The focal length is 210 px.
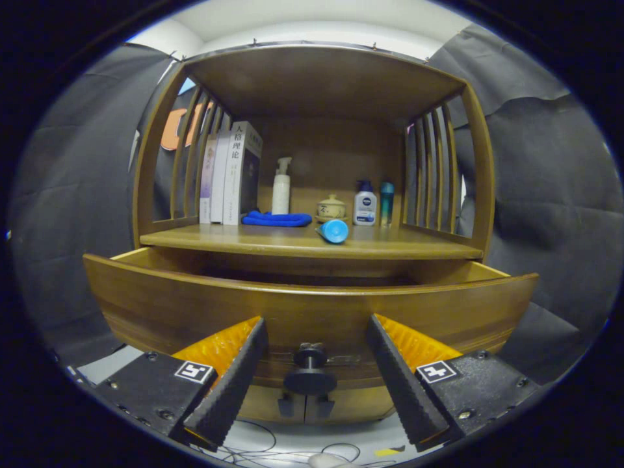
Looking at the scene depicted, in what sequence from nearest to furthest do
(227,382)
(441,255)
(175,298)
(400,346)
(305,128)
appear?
(227,382) → (400,346) → (175,298) → (441,255) → (305,128)

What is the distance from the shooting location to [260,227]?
15.99 inches

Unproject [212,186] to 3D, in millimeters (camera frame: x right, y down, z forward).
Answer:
(-218, -119, 413)

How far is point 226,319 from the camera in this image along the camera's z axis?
0.141 m

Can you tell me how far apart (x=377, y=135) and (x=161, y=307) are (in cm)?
67.4

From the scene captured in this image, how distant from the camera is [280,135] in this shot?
55.0 centimetres

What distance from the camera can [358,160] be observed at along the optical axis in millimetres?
564

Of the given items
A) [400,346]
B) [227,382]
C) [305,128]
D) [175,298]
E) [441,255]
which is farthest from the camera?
[305,128]

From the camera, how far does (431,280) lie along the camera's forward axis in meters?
0.356

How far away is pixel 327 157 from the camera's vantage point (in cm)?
56.3

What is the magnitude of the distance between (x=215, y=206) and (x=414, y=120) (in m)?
0.580

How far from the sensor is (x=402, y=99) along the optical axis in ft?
1.166

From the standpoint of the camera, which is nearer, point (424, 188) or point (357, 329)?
point (357, 329)

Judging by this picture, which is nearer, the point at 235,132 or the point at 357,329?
the point at 357,329

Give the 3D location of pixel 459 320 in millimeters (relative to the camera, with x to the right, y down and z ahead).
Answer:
(138, 93, 142)

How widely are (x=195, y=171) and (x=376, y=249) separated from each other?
415 millimetres

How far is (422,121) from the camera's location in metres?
0.406

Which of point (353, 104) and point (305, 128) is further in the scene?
point (305, 128)

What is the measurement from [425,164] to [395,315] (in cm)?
43.5

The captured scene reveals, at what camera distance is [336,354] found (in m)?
0.145

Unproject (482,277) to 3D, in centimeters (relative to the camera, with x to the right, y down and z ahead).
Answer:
(24.9, 7.2, 22.3)

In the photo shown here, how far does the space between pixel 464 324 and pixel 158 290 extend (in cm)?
28.5

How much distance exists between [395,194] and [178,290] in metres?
0.593
